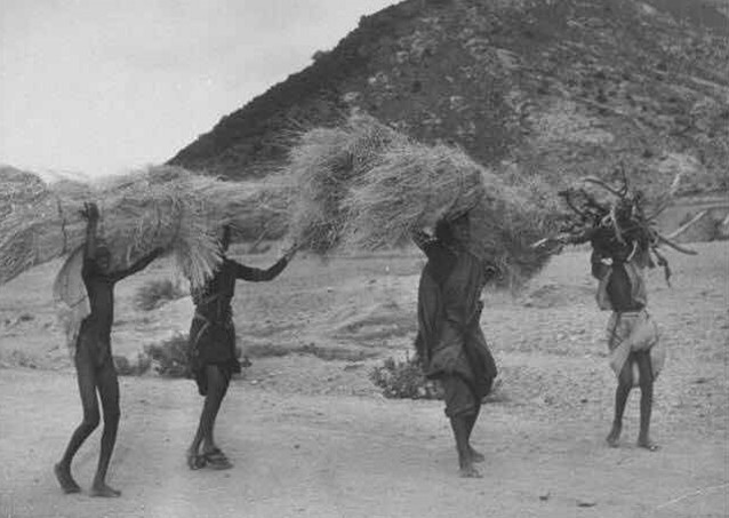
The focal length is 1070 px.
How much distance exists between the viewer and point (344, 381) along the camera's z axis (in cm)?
1238

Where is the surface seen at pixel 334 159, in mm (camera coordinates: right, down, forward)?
(-207, -678, 7301)

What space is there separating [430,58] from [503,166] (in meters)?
40.1

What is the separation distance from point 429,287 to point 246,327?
11.1 m

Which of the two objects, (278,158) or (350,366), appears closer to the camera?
(278,158)

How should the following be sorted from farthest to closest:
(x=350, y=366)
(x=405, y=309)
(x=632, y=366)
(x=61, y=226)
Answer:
(x=405, y=309)
(x=350, y=366)
(x=632, y=366)
(x=61, y=226)

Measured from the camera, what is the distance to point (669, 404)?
9938mm

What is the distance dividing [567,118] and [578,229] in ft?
120

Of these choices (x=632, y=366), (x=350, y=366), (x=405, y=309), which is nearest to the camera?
(x=632, y=366)

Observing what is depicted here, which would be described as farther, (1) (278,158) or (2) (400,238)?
(1) (278,158)

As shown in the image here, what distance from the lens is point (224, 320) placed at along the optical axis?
720 cm

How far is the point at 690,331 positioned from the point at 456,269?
7.75 m

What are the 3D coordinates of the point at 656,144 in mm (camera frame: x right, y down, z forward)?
(11160, -4368, 40906)

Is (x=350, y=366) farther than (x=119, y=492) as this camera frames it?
Yes

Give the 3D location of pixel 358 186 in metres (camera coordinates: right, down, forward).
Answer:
(-0.04, -0.48, 7.09)

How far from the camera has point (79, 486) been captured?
6.52 metres

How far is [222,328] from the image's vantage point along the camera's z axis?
7.18 metres

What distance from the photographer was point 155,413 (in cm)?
947

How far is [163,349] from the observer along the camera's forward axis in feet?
43.5

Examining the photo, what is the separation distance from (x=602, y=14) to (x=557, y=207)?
1816 inches

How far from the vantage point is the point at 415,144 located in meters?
7.11

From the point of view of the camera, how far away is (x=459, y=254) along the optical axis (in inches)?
278

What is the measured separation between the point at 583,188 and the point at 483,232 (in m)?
0.93
